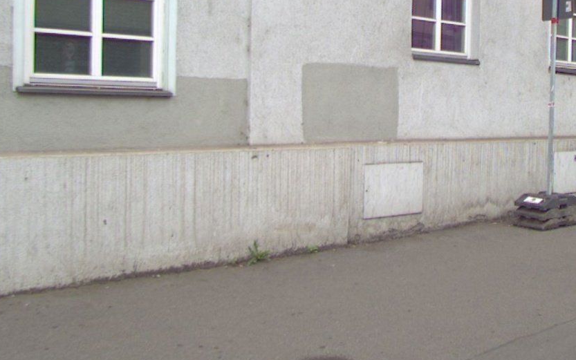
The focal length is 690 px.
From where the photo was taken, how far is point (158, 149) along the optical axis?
5.59 metres

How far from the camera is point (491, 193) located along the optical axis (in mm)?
7848

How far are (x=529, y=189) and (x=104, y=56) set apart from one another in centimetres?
530

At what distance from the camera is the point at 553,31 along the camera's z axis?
8376mm

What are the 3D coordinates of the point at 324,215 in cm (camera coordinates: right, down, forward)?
(35, 31, 641)

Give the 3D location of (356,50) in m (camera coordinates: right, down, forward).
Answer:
(0.68, -1.23, 6.68)

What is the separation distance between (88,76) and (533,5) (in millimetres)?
5553

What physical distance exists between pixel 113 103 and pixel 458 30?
438 centimetres

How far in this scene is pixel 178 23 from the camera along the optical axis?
568 cm

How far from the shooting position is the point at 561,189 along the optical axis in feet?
25.5

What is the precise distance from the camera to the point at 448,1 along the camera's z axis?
787cm

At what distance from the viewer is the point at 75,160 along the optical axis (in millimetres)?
5151

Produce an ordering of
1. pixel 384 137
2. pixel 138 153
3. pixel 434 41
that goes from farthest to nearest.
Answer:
pixel 434 41, pixel 384 137, pixel 138 153

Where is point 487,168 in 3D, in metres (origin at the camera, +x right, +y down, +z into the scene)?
(2.31, -0.13, 7.78)

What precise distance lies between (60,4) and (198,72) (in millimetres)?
1171

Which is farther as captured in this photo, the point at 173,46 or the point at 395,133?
the point at 395,133

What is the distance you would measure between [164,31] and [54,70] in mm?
913

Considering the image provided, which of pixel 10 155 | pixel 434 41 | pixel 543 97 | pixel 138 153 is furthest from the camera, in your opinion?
pixel 543 97

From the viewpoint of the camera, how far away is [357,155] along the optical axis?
21.8ft

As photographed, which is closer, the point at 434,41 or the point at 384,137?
the point at 384,137

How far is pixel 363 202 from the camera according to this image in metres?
6.73

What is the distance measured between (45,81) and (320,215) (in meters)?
2.59
